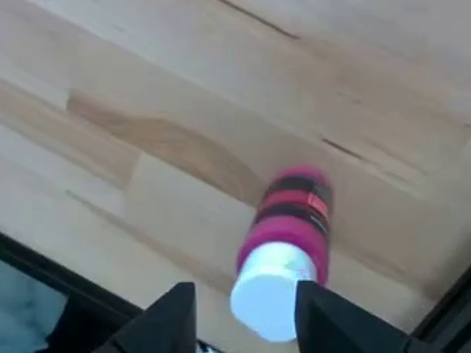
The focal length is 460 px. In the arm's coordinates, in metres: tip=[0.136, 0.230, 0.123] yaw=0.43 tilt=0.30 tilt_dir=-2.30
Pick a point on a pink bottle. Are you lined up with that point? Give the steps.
Pink bottle: pixel (281, 251)
Spot straight below the gripper: (309, 144)
Offset right in the image ≈ 0.000 m
Offset up in the image ≈ -0.013 m
Image right, in the arm's axes = (cos(yaw), sin(yaw)) = (cos(0.43), sin(0.43)) = (0.909, 0.417)
Image up, in the arm's axes = (-sin(yaw), cos(yaw)) = (-0.417, 0.909)
Move = offset right · image right + offset up · image up = 0.000 · (0.909, 0.417) + (-0.013) · (-0.417, 0.909) = (0.005, -0.012) m
Target = tip + move = (0.136, 0.230) + (0.005, -0.012) = (0.141, 0.218) m
Length of the move = √(0.005² + (-0.012)²) = 0.013 m
Lined up (within 0.02 m)? 0.013 < 0.02, so yes
